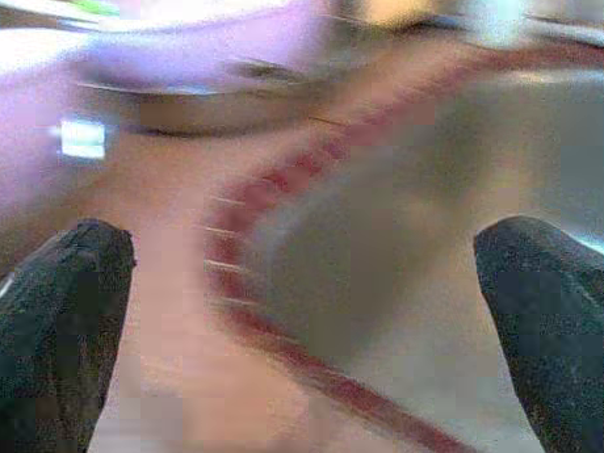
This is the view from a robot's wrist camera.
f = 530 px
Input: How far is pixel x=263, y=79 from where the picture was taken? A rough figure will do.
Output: 26 cm
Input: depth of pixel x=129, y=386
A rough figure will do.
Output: 14 cm
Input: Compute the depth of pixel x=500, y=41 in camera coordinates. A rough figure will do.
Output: 37 cm
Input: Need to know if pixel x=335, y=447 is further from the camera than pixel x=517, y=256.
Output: yes
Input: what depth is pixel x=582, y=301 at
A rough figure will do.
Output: 7 cm
